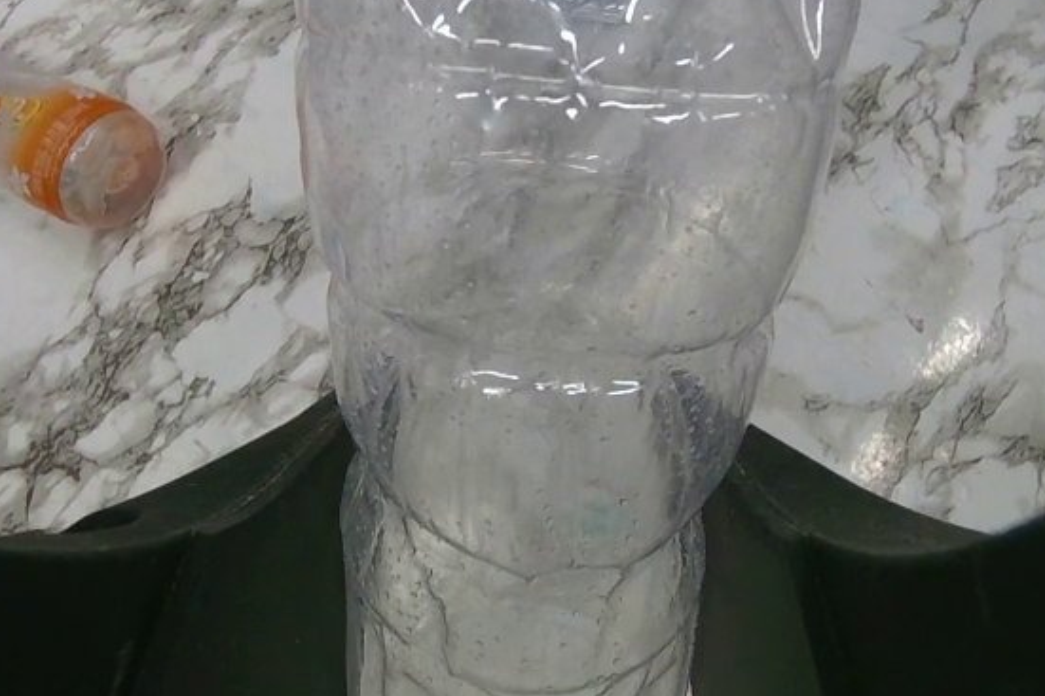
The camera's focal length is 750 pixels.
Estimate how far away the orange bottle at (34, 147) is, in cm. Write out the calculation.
Real size ≈ 5.5 cm
Endpoints: (16, 190), (63, 82)
Size in the image = √((63 - 16)² + (190 - 82)²) = 118 px
Depth = focal length · real size / size in the image = 750 · 5.5 / 118 = 35.0 cm
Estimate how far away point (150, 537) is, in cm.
6.7
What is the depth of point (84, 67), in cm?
42.2
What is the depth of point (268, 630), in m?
0.083
